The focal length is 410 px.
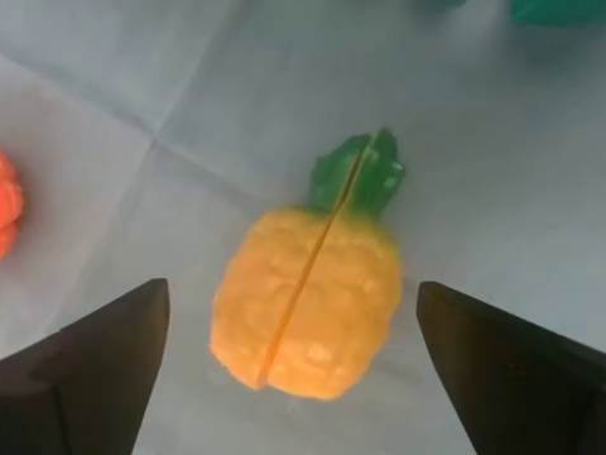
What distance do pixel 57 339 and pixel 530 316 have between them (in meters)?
0.136

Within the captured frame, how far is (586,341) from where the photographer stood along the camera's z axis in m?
0.138

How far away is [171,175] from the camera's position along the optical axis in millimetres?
138

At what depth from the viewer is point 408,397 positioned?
0.141m

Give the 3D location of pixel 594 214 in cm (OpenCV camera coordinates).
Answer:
(9.0, -0.4, 13.6)

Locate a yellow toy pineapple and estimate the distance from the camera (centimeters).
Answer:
(309, 303), 10.3 centimeters

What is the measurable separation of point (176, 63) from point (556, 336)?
0.130 m

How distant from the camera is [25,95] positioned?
13.7 cm

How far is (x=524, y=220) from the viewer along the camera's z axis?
0.137 metres

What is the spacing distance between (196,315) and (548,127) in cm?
13.0

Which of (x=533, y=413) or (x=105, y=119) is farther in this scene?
(x=105, y=119)

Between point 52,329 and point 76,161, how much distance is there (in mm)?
63

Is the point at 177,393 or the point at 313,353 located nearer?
the point at 313,353

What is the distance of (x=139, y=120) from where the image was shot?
0.137 metres

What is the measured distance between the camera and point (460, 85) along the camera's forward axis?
0.134 meters

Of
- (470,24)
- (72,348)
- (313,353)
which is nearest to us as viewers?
(72,348)

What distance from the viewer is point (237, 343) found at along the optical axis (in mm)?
104

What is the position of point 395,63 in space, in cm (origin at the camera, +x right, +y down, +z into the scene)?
(2.9, -5.3, 13.4)
